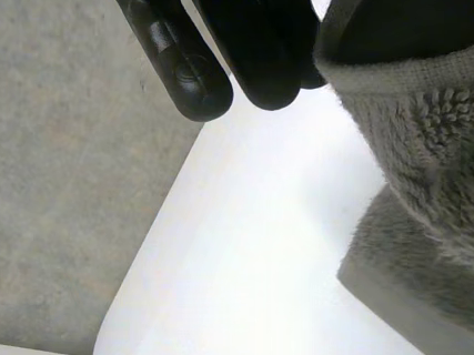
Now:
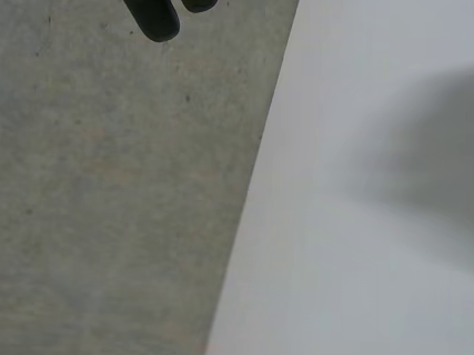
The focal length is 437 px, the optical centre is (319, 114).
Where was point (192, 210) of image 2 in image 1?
[126, 179]
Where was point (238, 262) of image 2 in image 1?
[156, 231]
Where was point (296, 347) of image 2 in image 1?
[182, 311]
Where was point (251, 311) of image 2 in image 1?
[157, 274]
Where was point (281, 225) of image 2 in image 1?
[196, 211]
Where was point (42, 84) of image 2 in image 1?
[13, 48]
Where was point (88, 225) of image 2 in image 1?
[31, 176]
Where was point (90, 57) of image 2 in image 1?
[61, 31]
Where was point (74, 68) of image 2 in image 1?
[45, 39]
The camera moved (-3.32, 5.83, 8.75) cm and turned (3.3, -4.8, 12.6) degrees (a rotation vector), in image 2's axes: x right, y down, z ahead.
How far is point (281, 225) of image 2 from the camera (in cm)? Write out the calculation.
Same point in image 1: (196, 211)
Lens distortion: small
Corrected for the turn = (196, 211) rotated by (-3.3, 4.8, -12.6) degrees = (259, 256)
Shift in y = 256 − 225 = 31 px
Pixels from centre = 256 − 114 = 142 px
Depth = (focal length × move down − pixels from centre × move ahead) ÷ shift = (437 × 5.83 − 142 × 8.75) ÷ 31 = (2547.71 − 1242.5) ÷ 31 = 1305.21 ÷ 31 = 42.1 cm
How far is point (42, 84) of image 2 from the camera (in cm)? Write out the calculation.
Same point in image 1: (13, 48)
Lens distortion: small
Corrected for the turn = (13, 48) rotated by (-3.3, 4.8, -12.6) degrees = (61, 137)
Shift in y = 137 − 84 = 53 px
Pixels from centre = 137 − 114 = 23 px
Depth = (focal length × move down − pixels from centre × move ahead) ÷ shift = (437 × 5.83 − 23 × 8.75) ÷ 53 = (2547.71 − 201.25) ÷ 53 = 2346.46 ÷ 53 = 44.3 cm
